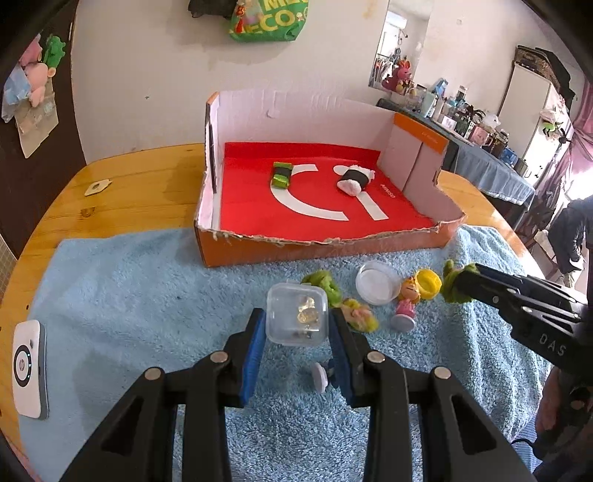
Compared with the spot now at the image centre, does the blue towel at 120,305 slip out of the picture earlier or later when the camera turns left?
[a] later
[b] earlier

a

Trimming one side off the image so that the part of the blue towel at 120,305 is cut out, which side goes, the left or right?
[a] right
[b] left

b

